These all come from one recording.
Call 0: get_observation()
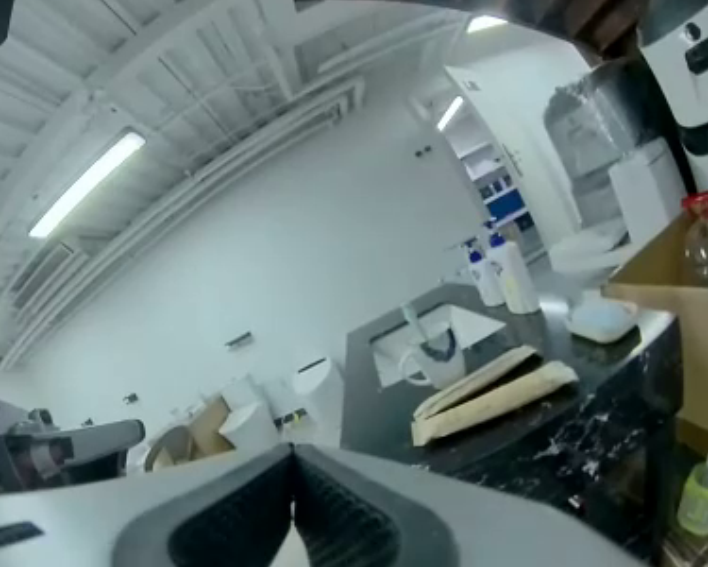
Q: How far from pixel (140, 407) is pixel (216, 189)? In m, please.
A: 2.82 m
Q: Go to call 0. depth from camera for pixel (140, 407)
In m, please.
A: 2.72 m
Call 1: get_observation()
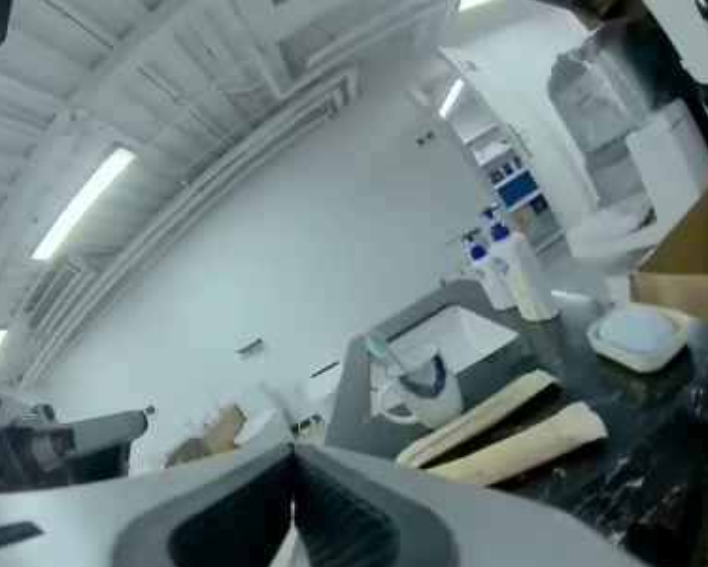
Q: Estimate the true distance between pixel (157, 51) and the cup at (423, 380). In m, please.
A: 2.05 m
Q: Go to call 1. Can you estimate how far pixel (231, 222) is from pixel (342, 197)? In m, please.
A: 1.17 m
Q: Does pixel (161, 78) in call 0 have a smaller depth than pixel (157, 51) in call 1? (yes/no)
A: no
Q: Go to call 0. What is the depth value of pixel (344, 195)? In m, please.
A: 2.85 m
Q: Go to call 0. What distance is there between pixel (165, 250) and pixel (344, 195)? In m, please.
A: 2.07 m
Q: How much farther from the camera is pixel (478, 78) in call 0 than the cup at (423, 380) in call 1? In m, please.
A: 2.33 m
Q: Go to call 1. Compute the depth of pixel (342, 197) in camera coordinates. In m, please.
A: 2.74 m
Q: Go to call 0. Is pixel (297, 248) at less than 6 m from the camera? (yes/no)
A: yes
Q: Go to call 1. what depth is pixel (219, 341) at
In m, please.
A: 2.77 m
